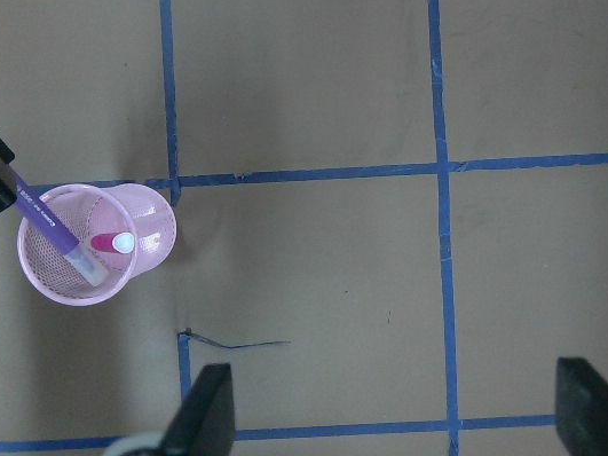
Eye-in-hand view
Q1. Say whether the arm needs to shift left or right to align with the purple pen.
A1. left

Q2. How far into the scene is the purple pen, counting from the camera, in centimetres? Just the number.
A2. 35.8

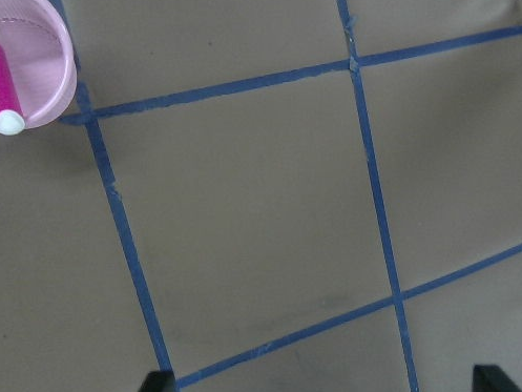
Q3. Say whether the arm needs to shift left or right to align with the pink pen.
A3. left

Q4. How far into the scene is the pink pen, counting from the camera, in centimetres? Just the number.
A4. 27.6

